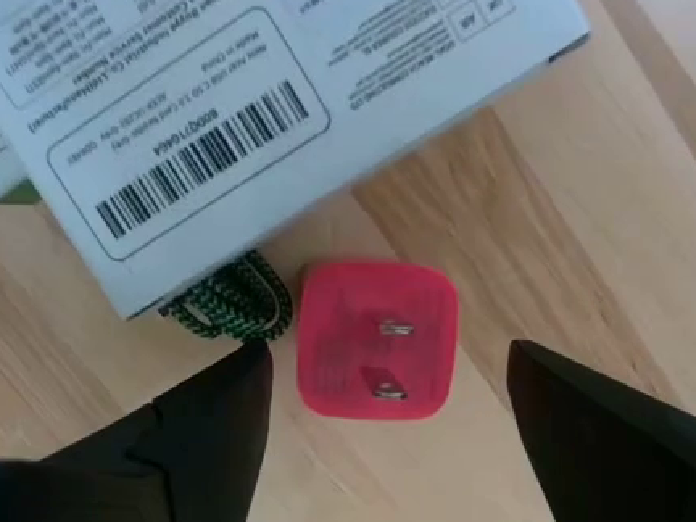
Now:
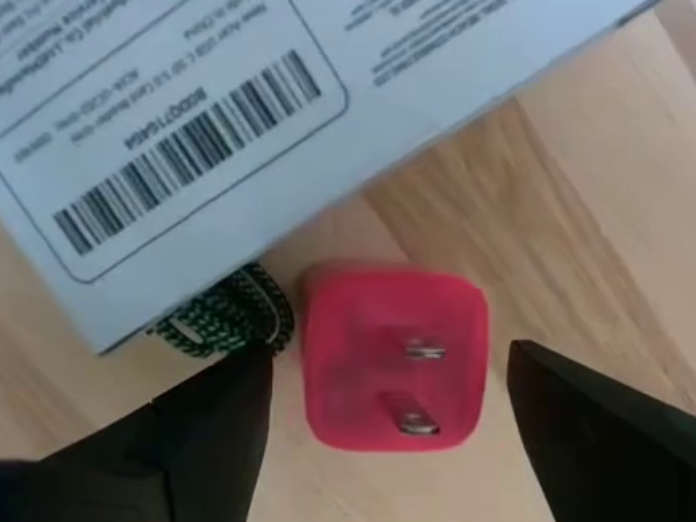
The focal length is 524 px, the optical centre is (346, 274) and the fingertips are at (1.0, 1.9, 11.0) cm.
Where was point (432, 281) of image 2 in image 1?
[411, 270]
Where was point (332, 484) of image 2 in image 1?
[321, 451]
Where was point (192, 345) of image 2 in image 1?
[202, 326]
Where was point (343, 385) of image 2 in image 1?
[331, 361]
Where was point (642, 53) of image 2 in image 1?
[606, 66]
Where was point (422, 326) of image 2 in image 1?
[401, 311]
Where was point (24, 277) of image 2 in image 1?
[62, 261]
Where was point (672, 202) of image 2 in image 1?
[641, 212]
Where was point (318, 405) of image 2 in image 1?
[308, 377]
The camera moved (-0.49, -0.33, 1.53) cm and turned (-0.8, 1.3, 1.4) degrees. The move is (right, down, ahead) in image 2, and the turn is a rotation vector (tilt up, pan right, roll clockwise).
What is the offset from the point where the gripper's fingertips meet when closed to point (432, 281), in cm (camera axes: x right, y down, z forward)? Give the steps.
Match in image 1: (411, 270)
Lens distortion: small
With the camera's turn undone = (411, 270) rotated by (0.8, -1.3, -1.4) degrees = (399, 261)
Shift in x = 399 - 432 = -33 px
Pixels from centre = 399 - 346 = 53 px
Depth = (focal length × move right - pixels from centre × move ahead) / shift = (524 × (-0.49) - 53 × 1.53) / (-33) = (-256.76 - 81.09) / (-33) = -337.85 / (-33) = 10.2 cm
Right of the camera = (x - centre x) × depth / focal length = (432 - 346) × 10.2 / 524 = 1.7 cm
Down from the camera = (y - centre y) × depth / focal length = (281 - 274) × 10.2 / 524 = 0.1 cm
Offset = (right, down, depth) - fingertips = (1.7, 0.1, 10.2) - (1.0, 1.9, 11.0) = (0.7, -1.8, -0.8) cm
If I closed now, would that point be between the fingertips? no
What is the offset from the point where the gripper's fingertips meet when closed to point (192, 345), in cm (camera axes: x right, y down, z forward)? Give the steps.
Match in image 1: (202, 326)
Lens distortion: small
With the camera's turn undone = (202, 326) rotated by (0.8, -1.3, -1.4) degrees = (191, 323)
Shift in y = 323 - 345 = -22 px
Pixels from centre = 323 - 274 = 49 px
Depth = (focal length × move down - pixels from centre × move ahead) / shift = (524 × (-0.33) - 49 × 1.53) / (-22) = (-172.92 - 74.97) / (-22) = -247.89 / (-22) = 11.3 cm
Right of the camera = (x - centre x) × depth / focal length = (192 - 346) × 11.3 / 524 = -3.3 cm
Down from the camera = (y - centre y) × depth / focal length = (345 - 274) × 11.3 / 524 = 1.5 cm
Offset = (right, down, depth) - fingertips = (-3.3, 1.5, 11.3) - (1.0, 1.9, 11.0) = (-4.3, -0.4, 0.3) cm
If I closed now, would that point be between the fingertips? maybe
